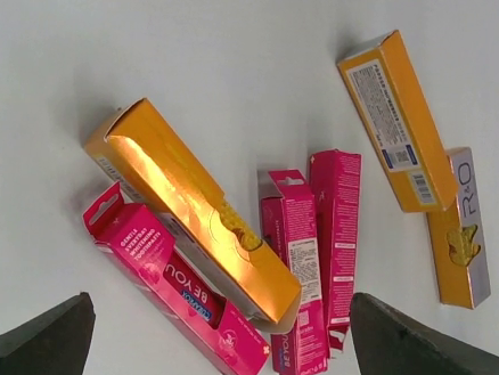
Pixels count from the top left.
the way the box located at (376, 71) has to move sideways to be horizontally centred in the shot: left.
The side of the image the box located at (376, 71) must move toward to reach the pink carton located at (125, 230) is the left.
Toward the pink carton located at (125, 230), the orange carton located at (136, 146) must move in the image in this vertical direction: down.
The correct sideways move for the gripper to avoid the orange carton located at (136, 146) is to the right.
